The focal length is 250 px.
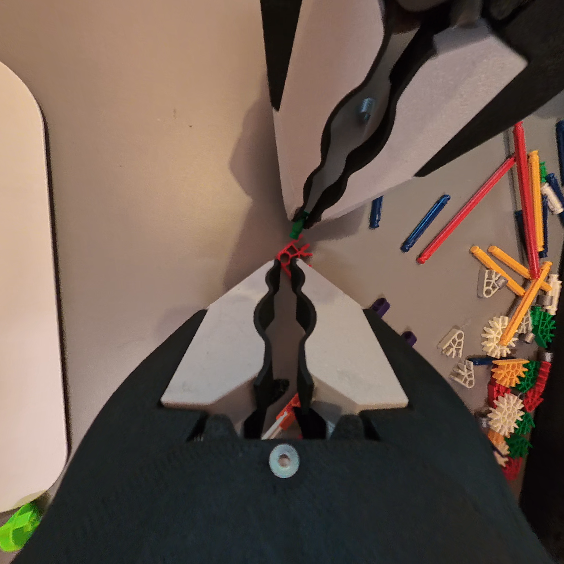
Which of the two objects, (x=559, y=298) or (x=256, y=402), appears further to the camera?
(x=559, y=298)

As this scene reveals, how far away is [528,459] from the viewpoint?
0.25m

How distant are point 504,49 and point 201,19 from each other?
0.15 meters

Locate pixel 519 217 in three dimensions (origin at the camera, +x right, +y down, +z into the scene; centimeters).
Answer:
(20.7, -5.6, 21.4)

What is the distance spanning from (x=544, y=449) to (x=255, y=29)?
0.43 metres

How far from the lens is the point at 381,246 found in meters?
0.18

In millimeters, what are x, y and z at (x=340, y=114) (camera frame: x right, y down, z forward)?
(39, -110, 166)

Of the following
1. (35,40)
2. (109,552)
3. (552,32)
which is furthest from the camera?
(35,40)

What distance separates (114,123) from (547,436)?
17.28 inches

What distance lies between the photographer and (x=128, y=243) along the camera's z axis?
141 mm

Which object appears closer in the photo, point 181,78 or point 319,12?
point 319,12

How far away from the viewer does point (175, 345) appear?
8.0 cm

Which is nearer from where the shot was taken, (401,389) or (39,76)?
(401,389)

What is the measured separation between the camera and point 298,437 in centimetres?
18.1

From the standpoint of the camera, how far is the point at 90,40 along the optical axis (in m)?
0.13

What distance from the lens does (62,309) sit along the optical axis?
135mm

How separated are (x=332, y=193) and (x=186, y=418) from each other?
0.11 m

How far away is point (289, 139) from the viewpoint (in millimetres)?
101

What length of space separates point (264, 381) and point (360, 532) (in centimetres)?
3.8

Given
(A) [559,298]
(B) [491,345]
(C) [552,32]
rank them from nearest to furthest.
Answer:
(C) [552,32]
(B) [491,345]
(A) [559,298]

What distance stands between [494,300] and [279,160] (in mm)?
229

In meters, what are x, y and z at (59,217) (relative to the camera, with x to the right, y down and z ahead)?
(-0.115, -0.033, 0.132)

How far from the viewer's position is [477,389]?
224mm
